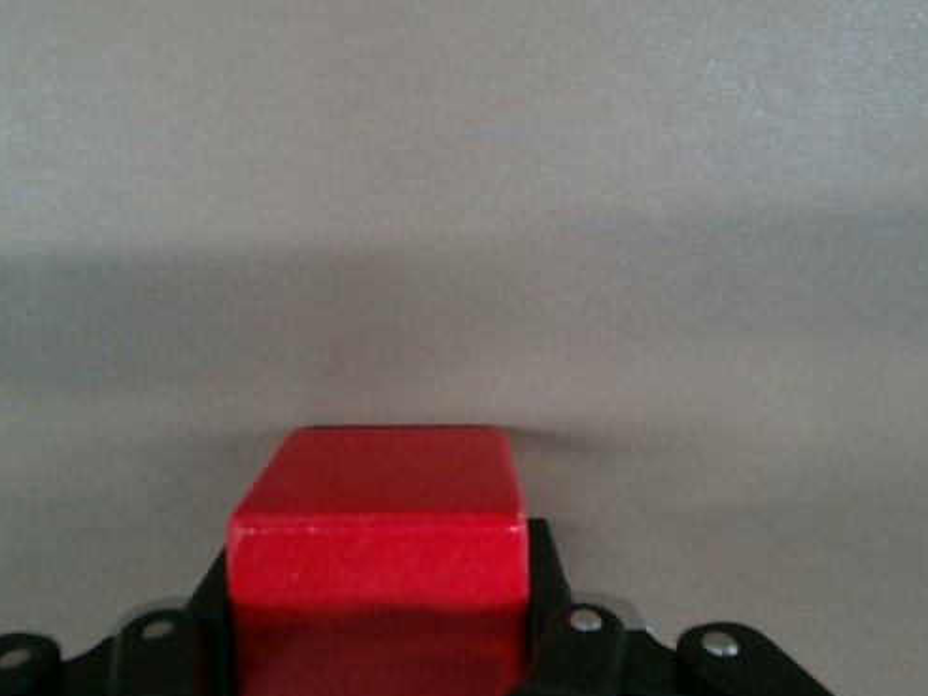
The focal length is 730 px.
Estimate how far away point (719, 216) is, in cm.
16.0
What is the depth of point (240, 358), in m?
0.16
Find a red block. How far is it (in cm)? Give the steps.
Pixel: (378, 539)
Edge pixels: (229, 575), (528, 575)
Apparent size = 528 − 229 = 299 px
Real size ≈ 5.0 cm
Distance = focal length × real size / apparent size = 730 × 5.0 / 299 = 12.2 cm
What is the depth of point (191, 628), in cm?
11.5
